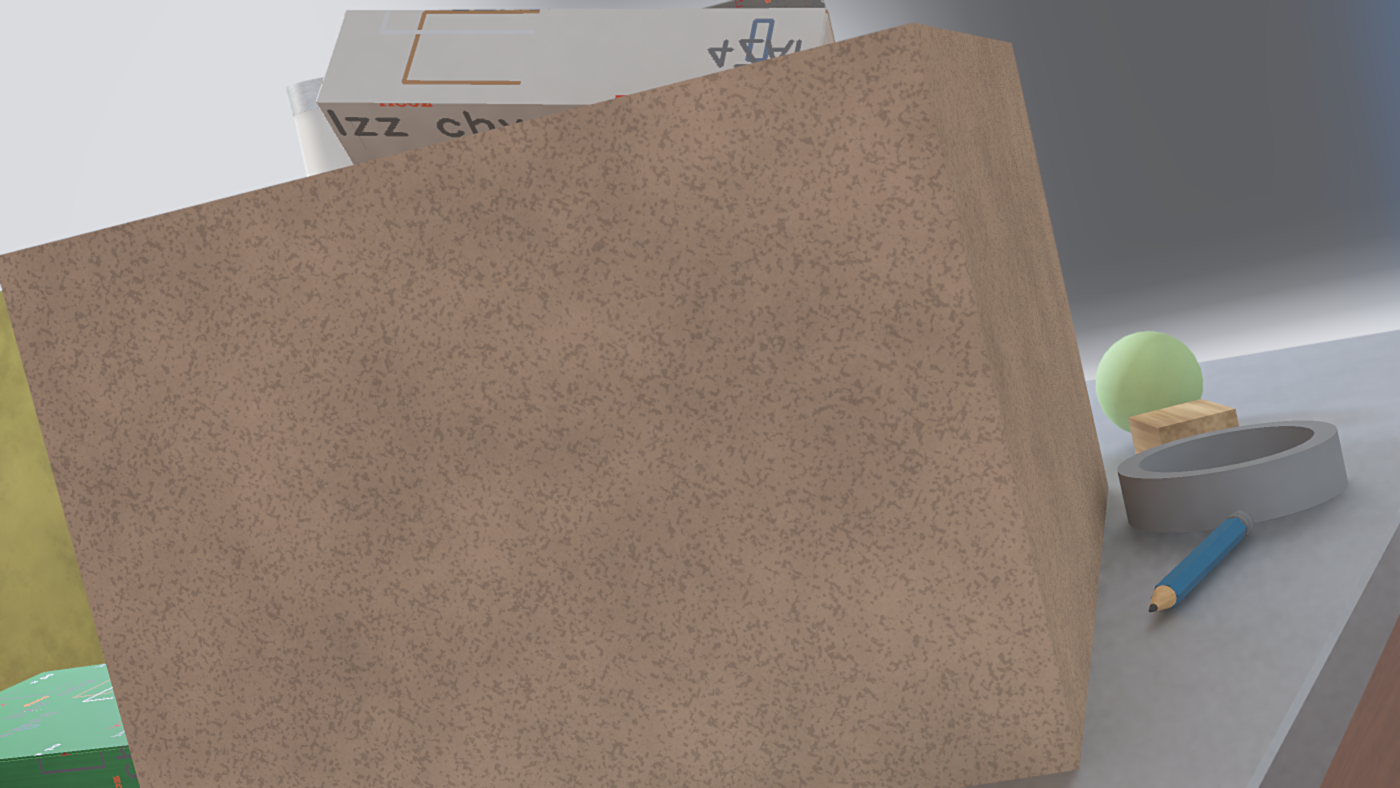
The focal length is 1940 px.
Question: What's the camera's distance to pixel <212, 421>? Tell me briefly.
Answer: The camera is 61.0 centimetres from pixel <212, 421>.

Question: What's the range from the camera to the pencil at <1201, 561>? Tell me briefly.
Answer: That's 73.6 centimetres.

Question: In this photo, does the ball at <1146, 376> lie less than 180 centimetres from the point the shot was taken from?
Answer: yes

Question: How much distance lies between the pencil at <1201, 561> and the ball at <1146, 376>, point to point? Tell me briefly.
Answer: 30.0 centimetres or so.

Question: Estimate the real-world distance between pixel <721, 412> and pixel <758, 4>. Tell me briefly.
Answer: Close to 52.7 centimetres.

Question: is pixel <721, 412> closer than 130 centimetres to the camera
Answer: yes

